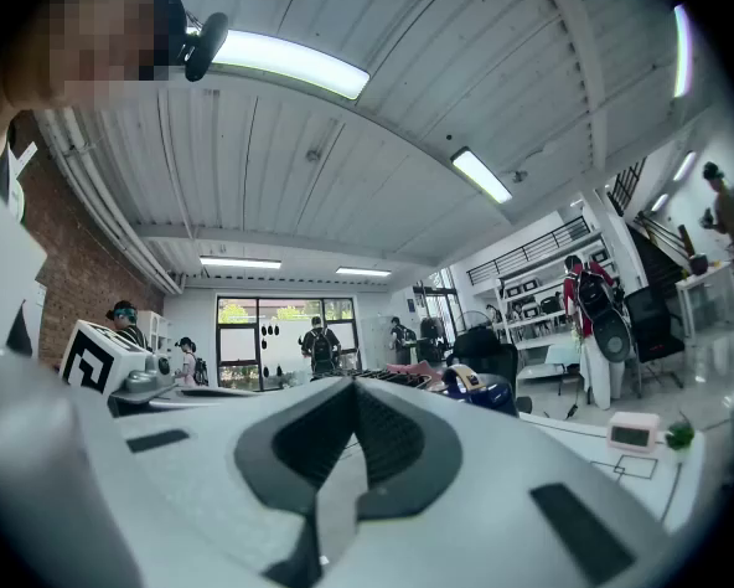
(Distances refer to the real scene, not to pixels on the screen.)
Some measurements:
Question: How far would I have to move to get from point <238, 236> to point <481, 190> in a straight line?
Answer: Around 337.0 cm, point to point.

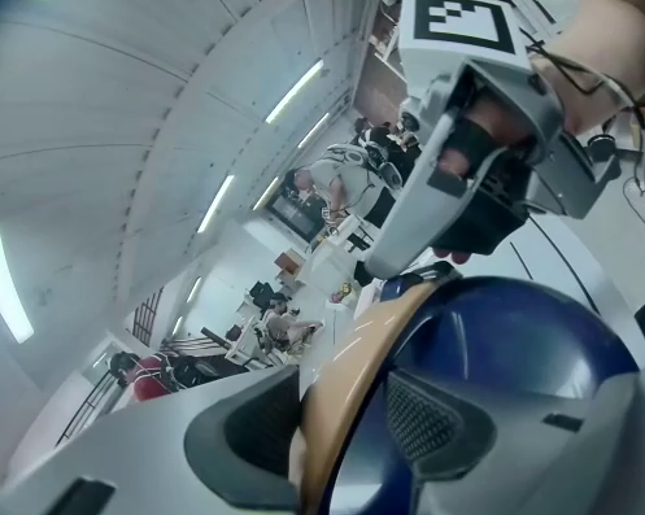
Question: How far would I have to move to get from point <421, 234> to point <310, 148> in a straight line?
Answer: Around 651.0 cm, point to point.

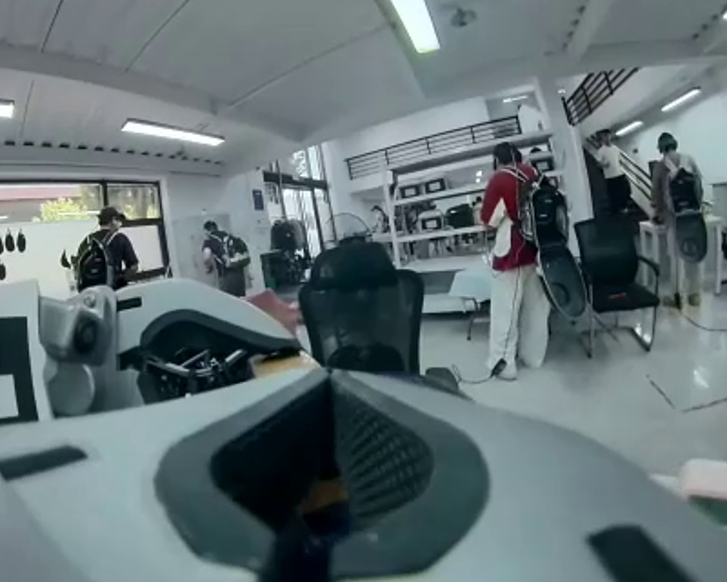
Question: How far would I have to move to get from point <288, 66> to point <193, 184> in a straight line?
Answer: Around 285.7 cm, point to point.

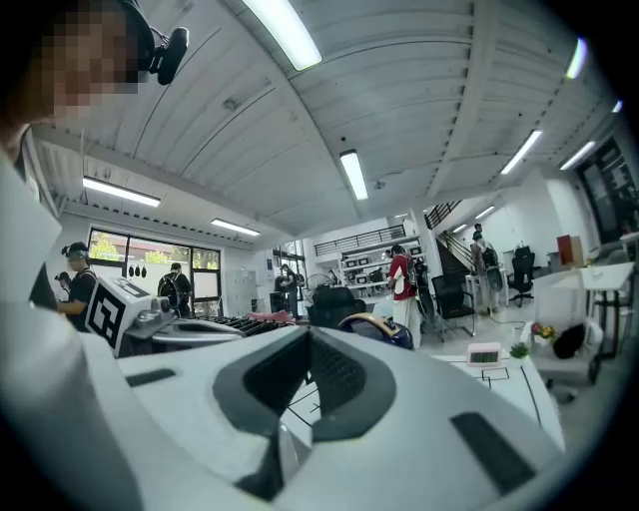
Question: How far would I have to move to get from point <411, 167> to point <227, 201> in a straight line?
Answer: Around 339.5 cm, point to point.

